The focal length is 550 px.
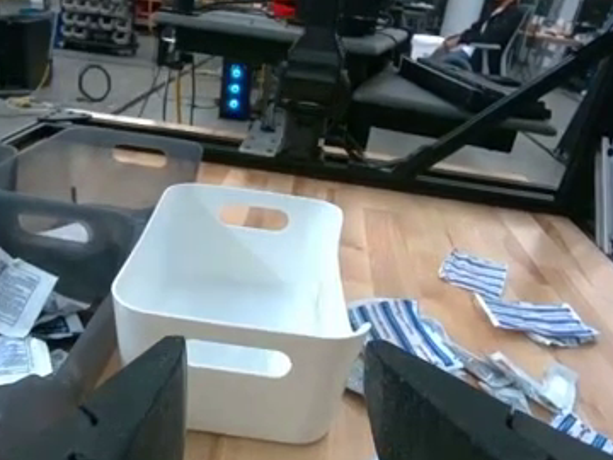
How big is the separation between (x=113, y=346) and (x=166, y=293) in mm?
100

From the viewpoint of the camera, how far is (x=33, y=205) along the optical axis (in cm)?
40.8

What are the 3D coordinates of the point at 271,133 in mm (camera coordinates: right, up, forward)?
(-57, 147, 861)

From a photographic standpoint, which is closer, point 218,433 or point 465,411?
point 465,411

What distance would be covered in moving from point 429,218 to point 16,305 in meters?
0.493

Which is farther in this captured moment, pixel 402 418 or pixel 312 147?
pixel 312 147

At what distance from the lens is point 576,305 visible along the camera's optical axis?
0.540 m

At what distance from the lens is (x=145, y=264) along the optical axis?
353 mm

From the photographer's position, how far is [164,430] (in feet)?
0.258

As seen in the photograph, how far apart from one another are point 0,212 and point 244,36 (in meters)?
0.780

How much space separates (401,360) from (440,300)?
0.434 m

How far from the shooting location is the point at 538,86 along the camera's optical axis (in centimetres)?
77.0

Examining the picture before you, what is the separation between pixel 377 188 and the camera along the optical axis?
763 millimetres

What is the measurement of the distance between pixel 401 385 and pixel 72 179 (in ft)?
1.777

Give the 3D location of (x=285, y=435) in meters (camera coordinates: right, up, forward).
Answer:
(-0.012, -0.117, 0.308)

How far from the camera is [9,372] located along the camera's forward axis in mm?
269

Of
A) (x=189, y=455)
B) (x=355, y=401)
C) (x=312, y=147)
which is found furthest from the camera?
(x=312, y=147)

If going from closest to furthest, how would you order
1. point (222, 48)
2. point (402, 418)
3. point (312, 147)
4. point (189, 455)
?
point (402, 418), point (189, 455), point (312, 147), point (222, 48)

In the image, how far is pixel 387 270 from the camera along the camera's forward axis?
0.555m

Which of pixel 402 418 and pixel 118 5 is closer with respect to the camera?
pixel 402 418

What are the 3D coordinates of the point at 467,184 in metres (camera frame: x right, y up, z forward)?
(0.209, 0.058, 0.769)

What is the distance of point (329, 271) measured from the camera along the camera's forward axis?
1.336 ft

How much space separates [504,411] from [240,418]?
0.822ft
